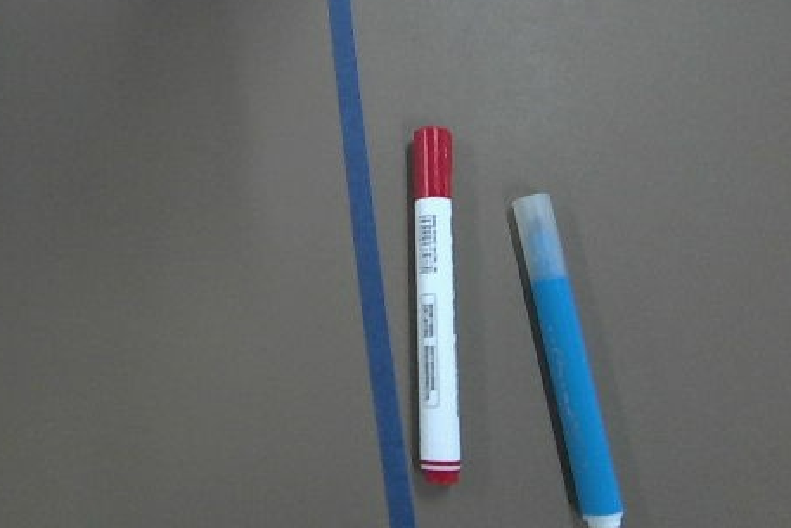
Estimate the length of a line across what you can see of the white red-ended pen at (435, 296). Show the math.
Real size: about 14.2 cm
Opposite edges: (430, 127), (441, 483)
Size in pixels = sqrt((441 - 430)^2 + (483 - 127)^2) = 356 px
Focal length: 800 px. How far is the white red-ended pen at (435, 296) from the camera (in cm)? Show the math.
Distance from the camera = focal length * real size / size in pixels = 800 * 14.2 / 356 = 31.9 cm
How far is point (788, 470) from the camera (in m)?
0.316
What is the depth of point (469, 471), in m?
0.318
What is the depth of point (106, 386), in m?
0.328
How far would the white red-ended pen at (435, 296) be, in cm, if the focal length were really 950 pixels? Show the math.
Distance from the camera = focal length * real size / size in pixels = 950 * 14.2 / 356 = 37.9 cm
